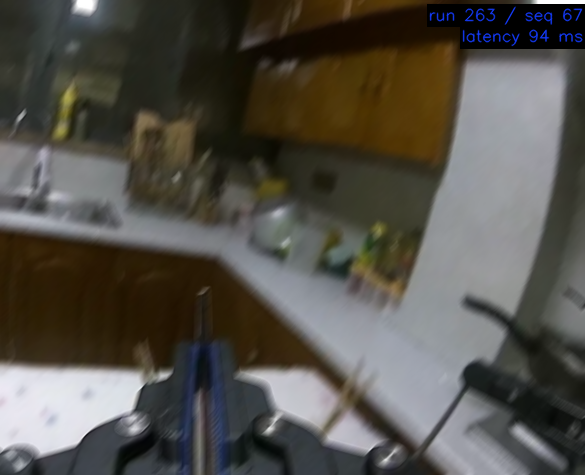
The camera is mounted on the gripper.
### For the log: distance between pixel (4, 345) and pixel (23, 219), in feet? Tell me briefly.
Just about 1.5 ft.

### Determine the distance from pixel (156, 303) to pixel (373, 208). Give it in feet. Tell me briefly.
Approximately 3.0 ft.

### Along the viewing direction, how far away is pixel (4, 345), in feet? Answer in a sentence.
The depth is 3.3 ft.

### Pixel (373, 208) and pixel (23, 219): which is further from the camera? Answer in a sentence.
Pixel (373, 208) sits farther back.

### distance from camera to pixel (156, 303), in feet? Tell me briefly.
4.2 ft, roughly.

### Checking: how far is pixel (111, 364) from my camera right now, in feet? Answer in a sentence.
Pixel (111, 364) sits about 4.1 ft away.

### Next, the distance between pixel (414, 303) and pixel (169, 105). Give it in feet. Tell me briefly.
4.9 ft or so.

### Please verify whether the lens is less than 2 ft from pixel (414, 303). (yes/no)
no

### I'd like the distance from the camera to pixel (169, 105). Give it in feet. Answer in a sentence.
That's 5.8 ft.

